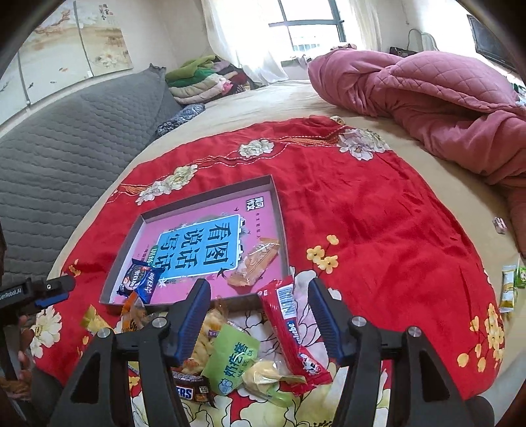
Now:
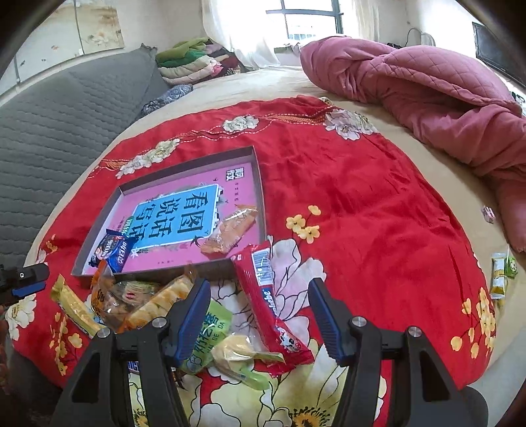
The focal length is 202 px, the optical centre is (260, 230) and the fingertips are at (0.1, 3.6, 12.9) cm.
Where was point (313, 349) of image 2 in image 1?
[332, 371]
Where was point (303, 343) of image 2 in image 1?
[323, 366]
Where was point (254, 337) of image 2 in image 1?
[280, 363]
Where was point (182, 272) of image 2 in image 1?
[213, 305]
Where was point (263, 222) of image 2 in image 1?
[285, 254]
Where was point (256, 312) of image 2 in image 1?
[281, 342]
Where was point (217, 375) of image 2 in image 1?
[246, 395]
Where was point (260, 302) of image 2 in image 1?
[285, 333]
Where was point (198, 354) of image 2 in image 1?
[229, 378]
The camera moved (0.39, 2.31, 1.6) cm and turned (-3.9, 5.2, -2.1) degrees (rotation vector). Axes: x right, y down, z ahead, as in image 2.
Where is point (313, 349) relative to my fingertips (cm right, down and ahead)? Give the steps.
In image 1: (332, 371)
Lens distortion: too large to triangulate
Depth by eye: about 13.6 cm
Right of the camera: about 4.2 cm
Down from the camera: about 9.5 cm
Offset = (right, down, depth) - fingertips = (4.2, 9.5, 13.6) - (0.1, 3.6, 12.9) = (4.1, 5.9, 0.7) cm
Between the fingers? no
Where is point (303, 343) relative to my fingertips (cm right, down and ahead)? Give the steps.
In image 1: (323, 366)
Lens distortion: too large to triangulate
Depth by eye: about 14.2 cm
Right of the camera: about 3.5 cm
Down from the camera: about 9.2 cm
Offset = (right, down, depth) - fingertips = (3.5, 9.2, 14.2) - (0.1, 3.6, 12.9) = (3.4, 5.6, 1.3) cm
Between the fingers? no
